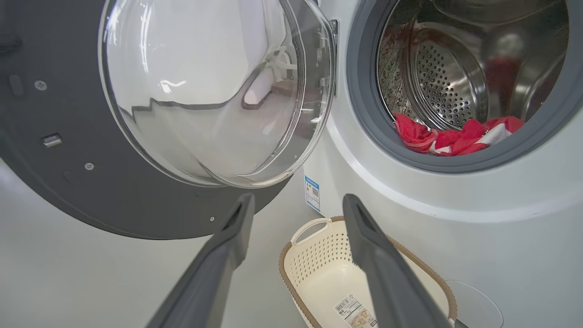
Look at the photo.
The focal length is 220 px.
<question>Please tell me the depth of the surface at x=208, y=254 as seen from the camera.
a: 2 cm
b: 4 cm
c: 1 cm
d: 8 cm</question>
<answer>d</answer>
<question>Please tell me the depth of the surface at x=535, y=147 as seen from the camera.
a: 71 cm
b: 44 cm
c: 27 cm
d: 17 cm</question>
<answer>c</answer>
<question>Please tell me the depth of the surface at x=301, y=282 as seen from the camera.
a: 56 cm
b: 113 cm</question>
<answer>a</answer>
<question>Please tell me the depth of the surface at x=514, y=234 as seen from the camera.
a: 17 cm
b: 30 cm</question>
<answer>b</answer>
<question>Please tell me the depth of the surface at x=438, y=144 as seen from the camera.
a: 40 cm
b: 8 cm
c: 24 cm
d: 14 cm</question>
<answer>a</answer>
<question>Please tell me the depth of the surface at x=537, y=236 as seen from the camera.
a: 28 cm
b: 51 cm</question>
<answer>a</answer>
